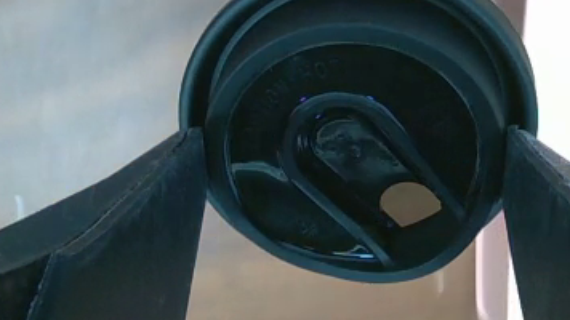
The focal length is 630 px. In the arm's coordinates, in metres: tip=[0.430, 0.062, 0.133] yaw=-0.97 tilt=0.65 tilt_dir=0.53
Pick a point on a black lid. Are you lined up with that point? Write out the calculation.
Black lid: at (353, 77)
Where the gripper would land, going straight down: (354, 142)
Error right in the picture ≈ 0.000 m
Error up in the picture ≈ 0.016 m
Picture right, in the arm's axes = (cos(yaw), sin(yaw)) = (cos(-0.97), sin(-0.97)) = (0.565, -0.825)
Picture up, in the arm's axes = (-sin(yaw), cos(yaw)) = (0.825, 0.565)
Move = error right × picture right + error up × picture up = 0.000 × (0.565, -0.825) + 0.016 × (0.825, 0.565) = (0.013, 0.009) m
Target = tip + move = (0.430, 0.062) + (0.013, 0.009) = (0.443, 0.071) m
Length of the move = √(0.013² + 0.009²) = 0.016 m
Lined up (within 0.02 m)? 0.016 < 0.02, so yes
